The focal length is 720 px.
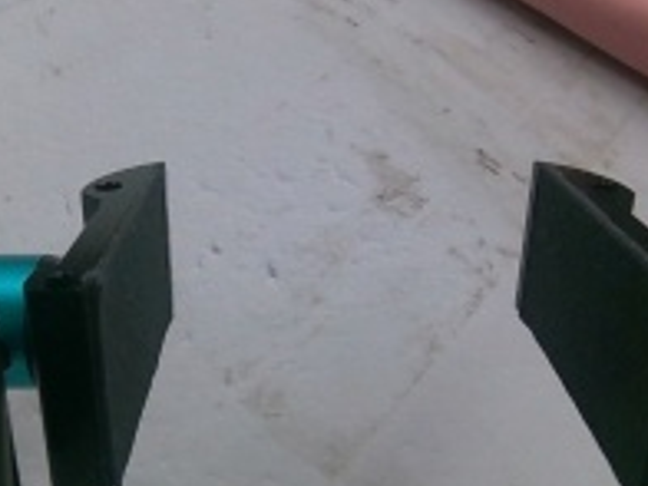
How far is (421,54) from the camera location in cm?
22.6

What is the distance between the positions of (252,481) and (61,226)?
7.1 cm

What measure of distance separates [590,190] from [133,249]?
0.06 m

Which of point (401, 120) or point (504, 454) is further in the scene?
point (401, 120)

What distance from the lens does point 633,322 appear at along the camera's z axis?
0.08 metres

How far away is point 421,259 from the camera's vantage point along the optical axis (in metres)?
0.18

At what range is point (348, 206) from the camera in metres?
0.18

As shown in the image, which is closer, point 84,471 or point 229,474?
point 84,471

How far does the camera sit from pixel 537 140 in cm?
21.3

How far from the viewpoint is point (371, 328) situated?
163 mm

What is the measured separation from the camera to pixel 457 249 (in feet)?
0.60

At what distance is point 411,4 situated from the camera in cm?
24.2

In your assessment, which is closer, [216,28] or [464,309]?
[464,309]

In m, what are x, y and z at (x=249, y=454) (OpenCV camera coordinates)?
(-0.015, 0.041, 0.140)

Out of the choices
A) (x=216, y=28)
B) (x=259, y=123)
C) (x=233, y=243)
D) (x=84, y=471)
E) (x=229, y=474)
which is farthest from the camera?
(x=216, y=28)

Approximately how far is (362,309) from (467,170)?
5.8 cm

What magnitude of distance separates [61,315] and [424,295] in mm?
110

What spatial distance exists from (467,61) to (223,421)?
0.471 ft

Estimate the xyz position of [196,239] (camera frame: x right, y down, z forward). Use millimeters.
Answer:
(-30, -1, 167)

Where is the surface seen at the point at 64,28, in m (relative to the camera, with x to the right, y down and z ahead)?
(-0.075, -0.062, 0.200)

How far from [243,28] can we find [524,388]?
0.13 meters

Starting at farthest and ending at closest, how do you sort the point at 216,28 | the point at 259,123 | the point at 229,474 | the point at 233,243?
the point at 216,28 → the point at 259,123 → the point at 233,243 → the point at 229,474

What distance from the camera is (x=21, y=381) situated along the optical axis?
79 mm
